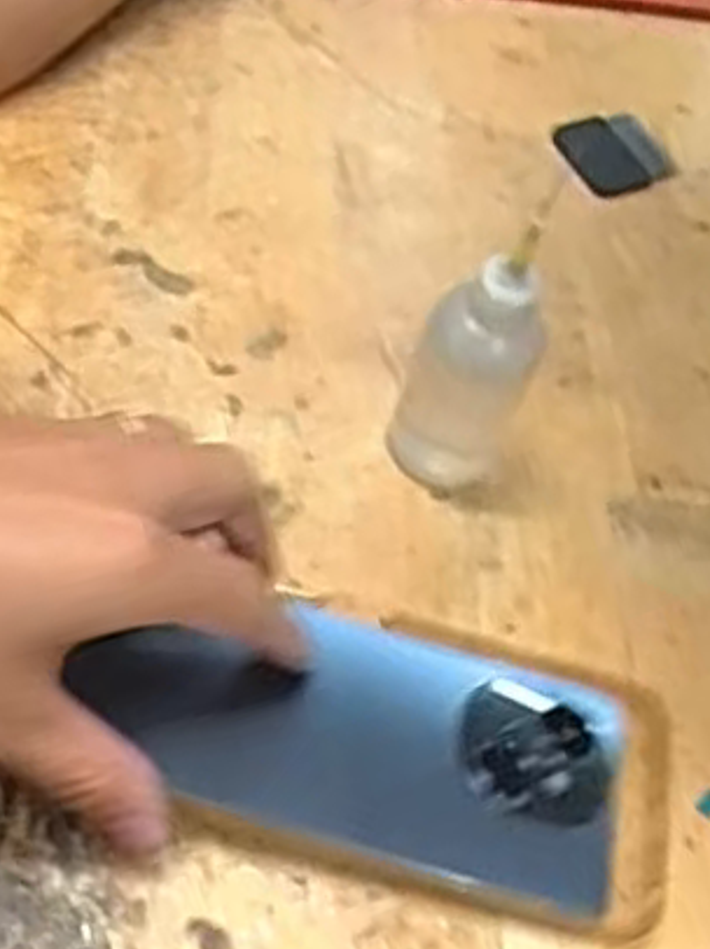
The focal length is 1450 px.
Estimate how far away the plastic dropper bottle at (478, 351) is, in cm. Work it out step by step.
Edge pixels: (560, 171), (427, 488)
Physical size ≈ 10.6 cm
Size in the image = √((560 − 427)² + (488 − 171)²) = 344 px
Depth = focal length × physical size ÷ size in the image = 1450 × 10.6 ÷ 344 = 44.7 cm
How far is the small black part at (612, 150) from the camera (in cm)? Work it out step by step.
Edge pixels: (551, 135), (673, 173)
Physical size ≈ 5.2 cm
Size in the image = √((673 − 551)² + (173 − 135)²) = 128 px
Depth = focal length × physical size ÷ size in the image = 1450 × 5.2 ÷ 128 = 58.9 cm
